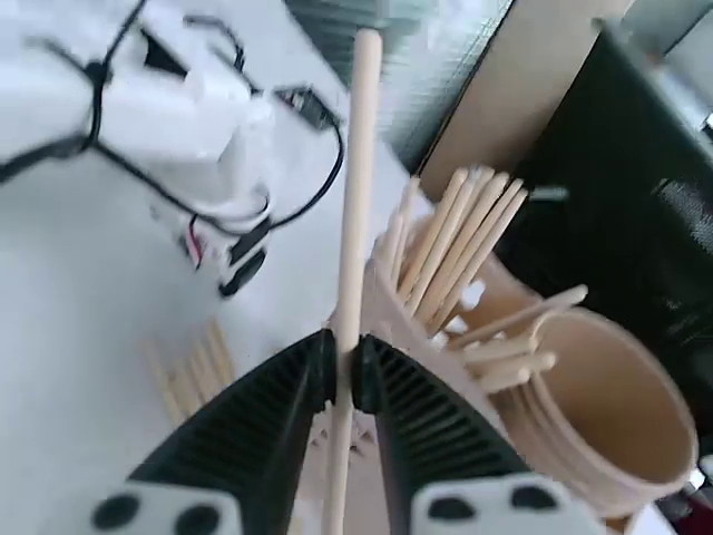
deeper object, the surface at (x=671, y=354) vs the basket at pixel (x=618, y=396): The surface at (x=671, y=354).
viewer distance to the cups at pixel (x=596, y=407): 23.8 cm.
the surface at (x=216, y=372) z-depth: 32.9 cm.
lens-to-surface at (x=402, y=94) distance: 117.6 cm.
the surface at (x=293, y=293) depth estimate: 39.7 cm.
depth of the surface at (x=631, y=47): 57.0 cm.
